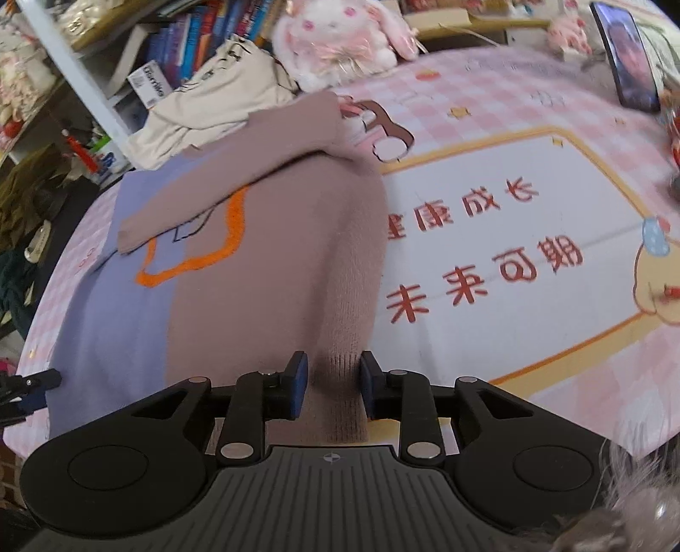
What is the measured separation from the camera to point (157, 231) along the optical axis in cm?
32.1

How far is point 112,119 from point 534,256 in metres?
0.71

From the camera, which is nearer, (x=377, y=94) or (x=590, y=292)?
(x=590, y=292)

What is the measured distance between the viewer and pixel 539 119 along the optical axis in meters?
0.24

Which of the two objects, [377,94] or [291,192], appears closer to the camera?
[291,192]

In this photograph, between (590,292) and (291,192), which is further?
(291,192)

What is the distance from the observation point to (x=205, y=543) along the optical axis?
1.27 inches

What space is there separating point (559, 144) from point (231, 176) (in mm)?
330

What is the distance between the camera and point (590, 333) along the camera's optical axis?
13.1 cm

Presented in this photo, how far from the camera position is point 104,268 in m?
0.34

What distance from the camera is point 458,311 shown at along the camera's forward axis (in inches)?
6.66

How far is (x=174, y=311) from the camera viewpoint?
0.24m

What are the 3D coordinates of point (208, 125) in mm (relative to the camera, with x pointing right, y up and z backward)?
(-208, 271, -465)

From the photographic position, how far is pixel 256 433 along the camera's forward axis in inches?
2.49

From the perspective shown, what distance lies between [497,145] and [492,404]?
250mm

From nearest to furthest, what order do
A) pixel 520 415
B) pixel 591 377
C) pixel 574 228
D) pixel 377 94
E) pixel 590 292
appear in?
1. pixel 520 415
2. pixel 591 377
3. pixel 590 292
4. pixel 574 228
5. pixel 377 94

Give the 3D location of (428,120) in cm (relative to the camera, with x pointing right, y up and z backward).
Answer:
(10.4, 17.2, -29.1)

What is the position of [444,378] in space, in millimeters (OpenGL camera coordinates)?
(59, -49, -152)

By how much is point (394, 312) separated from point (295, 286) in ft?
0.22

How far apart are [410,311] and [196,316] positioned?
155 millimetres

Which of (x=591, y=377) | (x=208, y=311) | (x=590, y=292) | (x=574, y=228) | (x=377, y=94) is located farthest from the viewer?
(x=377, y=94)

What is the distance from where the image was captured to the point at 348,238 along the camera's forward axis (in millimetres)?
203

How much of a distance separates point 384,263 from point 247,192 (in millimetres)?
168
